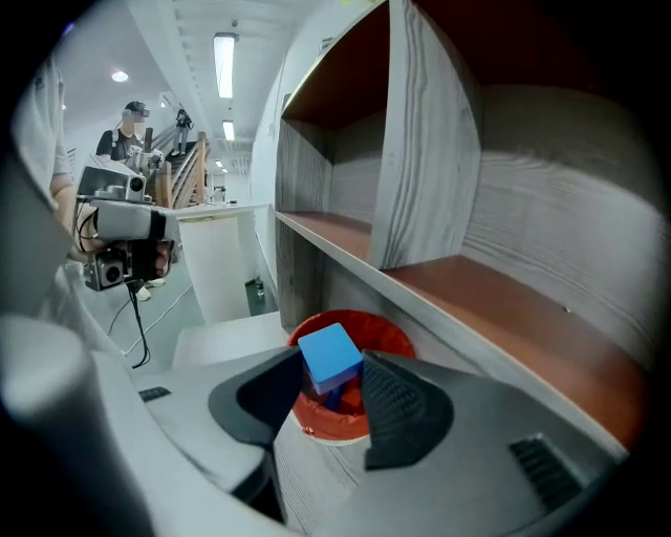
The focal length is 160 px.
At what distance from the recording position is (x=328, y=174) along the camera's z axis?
33.8cm

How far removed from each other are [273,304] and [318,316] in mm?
1062

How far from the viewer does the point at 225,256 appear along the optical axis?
675mm

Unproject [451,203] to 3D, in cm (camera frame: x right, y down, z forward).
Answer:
(8.8, -4.7, 9.9)

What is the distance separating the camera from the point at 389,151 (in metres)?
0.064

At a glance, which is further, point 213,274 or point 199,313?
point 199,313

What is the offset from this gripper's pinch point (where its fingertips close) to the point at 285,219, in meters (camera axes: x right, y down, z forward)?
(-0.072, -0.127, 0.135)

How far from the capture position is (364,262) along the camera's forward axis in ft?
0.298

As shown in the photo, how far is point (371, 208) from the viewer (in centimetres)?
24.9

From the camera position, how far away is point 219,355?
323mm

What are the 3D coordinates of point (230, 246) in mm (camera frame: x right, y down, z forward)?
(-509, -92, 680)

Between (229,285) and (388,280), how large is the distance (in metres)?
0.892

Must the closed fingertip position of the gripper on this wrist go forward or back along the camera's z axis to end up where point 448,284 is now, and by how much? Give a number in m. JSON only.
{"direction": "back", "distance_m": 0.031}

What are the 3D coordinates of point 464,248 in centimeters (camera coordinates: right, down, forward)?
(13.7, -1.9, 13.9)

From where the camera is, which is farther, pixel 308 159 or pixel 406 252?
pixel 308 159

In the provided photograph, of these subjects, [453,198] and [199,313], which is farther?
[199,313]

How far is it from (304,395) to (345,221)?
23.3 cm

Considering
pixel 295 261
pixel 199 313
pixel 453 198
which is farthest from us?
pixel 199 313

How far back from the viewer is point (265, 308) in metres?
1.121

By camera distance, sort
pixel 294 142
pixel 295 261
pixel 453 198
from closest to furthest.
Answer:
pixel 453 198 → pixel 294 142 → pixel 295 261

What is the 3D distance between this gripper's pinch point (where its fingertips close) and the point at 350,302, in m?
0.239

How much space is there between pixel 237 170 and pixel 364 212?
5.380m

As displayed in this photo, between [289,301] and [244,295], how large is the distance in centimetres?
60.6

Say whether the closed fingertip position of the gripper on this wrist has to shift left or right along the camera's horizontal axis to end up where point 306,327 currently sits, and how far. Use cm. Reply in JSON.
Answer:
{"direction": "left", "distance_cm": 3.7}

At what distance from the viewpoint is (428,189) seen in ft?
0.257

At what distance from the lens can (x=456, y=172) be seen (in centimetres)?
8.9

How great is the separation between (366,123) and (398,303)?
313 mm
